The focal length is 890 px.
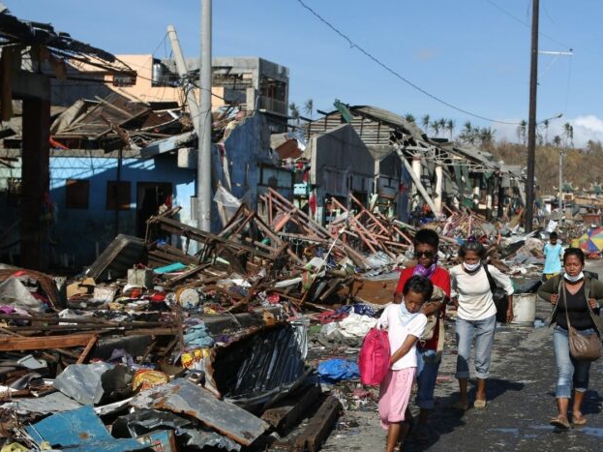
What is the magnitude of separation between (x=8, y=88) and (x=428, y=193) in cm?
3113

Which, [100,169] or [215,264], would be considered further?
[100,169]

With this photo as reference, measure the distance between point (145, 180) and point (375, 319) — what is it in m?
11.1

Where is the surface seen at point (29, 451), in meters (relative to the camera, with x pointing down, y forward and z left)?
(1.73, 6.90, 2.09)

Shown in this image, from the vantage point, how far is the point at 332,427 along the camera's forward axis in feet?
27.5

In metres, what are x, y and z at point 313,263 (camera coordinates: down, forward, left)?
(0.82, 19.25, -0.25)

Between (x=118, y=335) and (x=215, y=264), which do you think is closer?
(x=118, y=335)

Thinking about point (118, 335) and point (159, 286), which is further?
point (159, 286)

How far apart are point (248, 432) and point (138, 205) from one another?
17371mm

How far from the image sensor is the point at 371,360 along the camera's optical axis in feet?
23.0

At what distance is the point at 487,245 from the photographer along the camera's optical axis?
3226cm

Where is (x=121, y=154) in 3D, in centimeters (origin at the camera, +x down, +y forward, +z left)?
(-188, 2333, 471)

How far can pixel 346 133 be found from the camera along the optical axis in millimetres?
34452

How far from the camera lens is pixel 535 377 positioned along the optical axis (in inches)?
442

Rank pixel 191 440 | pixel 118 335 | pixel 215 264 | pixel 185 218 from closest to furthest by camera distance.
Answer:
pixel 191 440 < pixel 118 335 < pixel 215 264 < pixel 185 218

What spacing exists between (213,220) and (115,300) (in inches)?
296

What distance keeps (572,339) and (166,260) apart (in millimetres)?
12113

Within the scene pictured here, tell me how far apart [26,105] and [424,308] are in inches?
606

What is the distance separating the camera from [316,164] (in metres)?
30.9

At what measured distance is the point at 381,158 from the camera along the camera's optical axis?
40.4 m

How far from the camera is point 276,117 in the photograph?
140 feet

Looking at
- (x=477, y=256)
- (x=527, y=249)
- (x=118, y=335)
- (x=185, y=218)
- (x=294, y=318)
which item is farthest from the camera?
(x=527, y=249)

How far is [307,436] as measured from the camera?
295 inches
